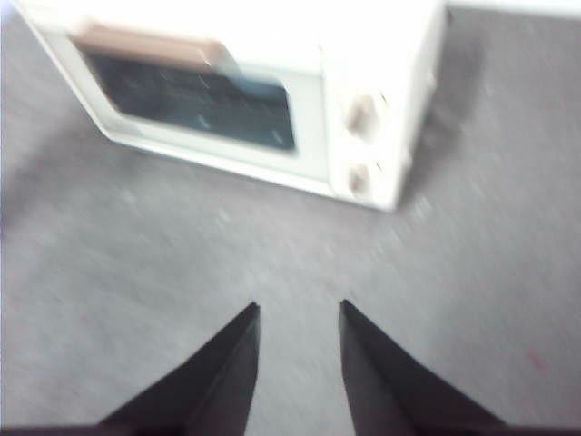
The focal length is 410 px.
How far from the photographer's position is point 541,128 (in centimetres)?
49.5

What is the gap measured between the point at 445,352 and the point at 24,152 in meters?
0.572

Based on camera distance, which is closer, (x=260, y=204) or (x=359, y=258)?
(x=359, y=258)

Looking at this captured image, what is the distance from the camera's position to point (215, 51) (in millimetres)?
315

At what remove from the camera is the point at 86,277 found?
433 millimetres

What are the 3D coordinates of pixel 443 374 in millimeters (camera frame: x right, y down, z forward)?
(123, 134, 348)

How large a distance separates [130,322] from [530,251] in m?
0.398

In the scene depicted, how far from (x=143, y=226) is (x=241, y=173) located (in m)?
0.126

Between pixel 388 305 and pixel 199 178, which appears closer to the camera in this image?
pixel 388 305

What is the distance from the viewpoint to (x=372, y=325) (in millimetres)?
104

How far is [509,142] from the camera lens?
0.488 metres

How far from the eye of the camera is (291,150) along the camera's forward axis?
403mm

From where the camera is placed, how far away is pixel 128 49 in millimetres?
332

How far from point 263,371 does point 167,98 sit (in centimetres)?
28.7

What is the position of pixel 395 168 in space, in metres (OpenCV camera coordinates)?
(0.087, -0.043, 0.364)

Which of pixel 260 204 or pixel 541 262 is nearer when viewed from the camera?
pixel 541 262

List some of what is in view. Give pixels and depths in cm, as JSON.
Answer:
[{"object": "oven", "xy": [273, 99], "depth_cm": 35.5}]

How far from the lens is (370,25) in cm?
28.5
